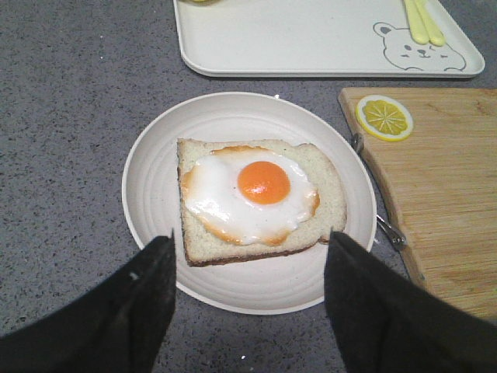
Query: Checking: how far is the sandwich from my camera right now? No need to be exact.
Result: Depth: 29 cm.
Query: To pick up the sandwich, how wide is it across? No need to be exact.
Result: It's about 13 cm across.
